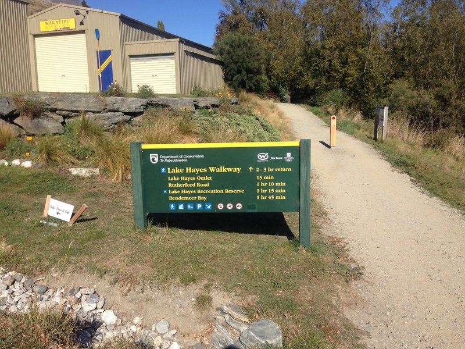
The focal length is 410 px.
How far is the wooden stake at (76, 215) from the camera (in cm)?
589.1
